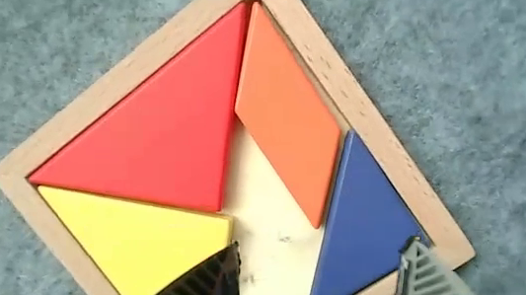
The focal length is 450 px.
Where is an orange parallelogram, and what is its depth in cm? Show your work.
Location: (288, 118)
Opposite edges: (252, 137), (318, 94)
Apparent size = sqrt((318 - 252)^2 + (137 - 94)^2) = 79 px
Physical size: about 2.5 cm
Depth = focal length * physical size / apparent size = 450 * 2.5 / 79 = 14.2 cm
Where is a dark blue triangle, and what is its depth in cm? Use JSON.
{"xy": [368, 218], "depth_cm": 14.7}
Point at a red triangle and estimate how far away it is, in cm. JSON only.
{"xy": [154, 133], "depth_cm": 14.7}
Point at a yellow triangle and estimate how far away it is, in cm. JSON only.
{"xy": [135, 243], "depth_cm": 15.5}
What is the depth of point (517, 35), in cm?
13.8
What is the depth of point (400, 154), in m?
0.142
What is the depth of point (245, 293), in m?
0.162
